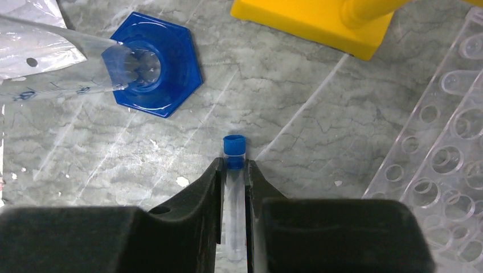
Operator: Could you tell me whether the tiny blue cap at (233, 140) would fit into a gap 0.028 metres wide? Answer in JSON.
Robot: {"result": true}
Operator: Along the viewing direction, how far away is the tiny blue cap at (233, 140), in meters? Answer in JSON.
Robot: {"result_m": 0.144}
